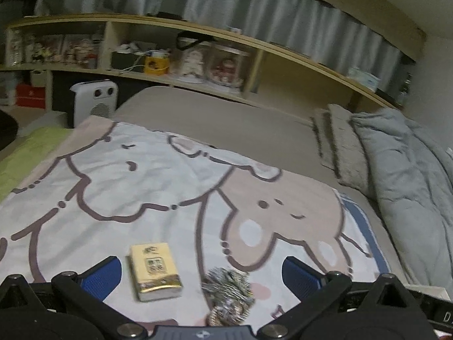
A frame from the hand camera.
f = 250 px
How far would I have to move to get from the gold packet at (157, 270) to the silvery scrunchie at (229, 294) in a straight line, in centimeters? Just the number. 9.2
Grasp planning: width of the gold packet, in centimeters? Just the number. 5.7
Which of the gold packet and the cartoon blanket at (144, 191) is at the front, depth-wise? gold packet
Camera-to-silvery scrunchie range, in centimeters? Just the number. 28.0
